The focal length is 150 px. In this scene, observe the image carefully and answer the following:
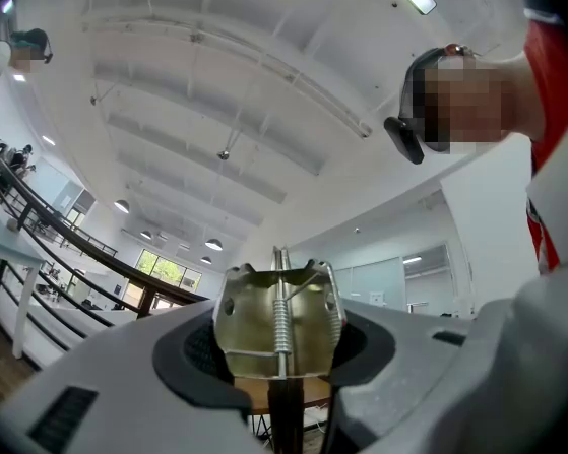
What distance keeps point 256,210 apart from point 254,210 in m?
0.068

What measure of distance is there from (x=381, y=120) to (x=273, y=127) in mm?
1690

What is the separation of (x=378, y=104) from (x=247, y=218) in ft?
14.451

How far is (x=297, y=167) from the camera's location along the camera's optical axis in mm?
2832

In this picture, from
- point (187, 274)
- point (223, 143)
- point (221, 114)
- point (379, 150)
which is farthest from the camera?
point (187, 274)

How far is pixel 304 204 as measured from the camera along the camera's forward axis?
9.859ft

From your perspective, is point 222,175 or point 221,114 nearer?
point 221,114

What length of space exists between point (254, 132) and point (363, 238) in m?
3.342

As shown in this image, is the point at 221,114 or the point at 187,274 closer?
the point at 221,114

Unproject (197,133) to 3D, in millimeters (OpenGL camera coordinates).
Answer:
(-1765, 1937, -2577)

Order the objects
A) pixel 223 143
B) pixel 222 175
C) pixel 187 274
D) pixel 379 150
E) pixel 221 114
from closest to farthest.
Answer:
pixel 379 150 < pixel 221 114 < pixel 223 143 < pixel 222 175 < pixel 187 274

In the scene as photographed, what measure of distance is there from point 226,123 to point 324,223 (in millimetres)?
2308

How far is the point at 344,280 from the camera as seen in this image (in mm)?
3731

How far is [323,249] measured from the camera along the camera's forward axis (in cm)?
437.6

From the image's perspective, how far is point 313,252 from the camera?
449.4 cm

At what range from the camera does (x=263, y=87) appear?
1735mm

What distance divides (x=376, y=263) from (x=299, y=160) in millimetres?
2812

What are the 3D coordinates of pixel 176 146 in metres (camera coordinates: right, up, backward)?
(-2.513, 1.892, -2.856)

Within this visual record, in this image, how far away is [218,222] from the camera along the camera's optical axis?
535.1cm

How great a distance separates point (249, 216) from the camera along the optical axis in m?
4.919

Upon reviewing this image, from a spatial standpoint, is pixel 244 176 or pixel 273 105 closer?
pixel 273 105

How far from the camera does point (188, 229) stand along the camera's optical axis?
5860 millimetres

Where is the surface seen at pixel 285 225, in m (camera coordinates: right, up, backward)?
(0.023, 0.023, -3.405)
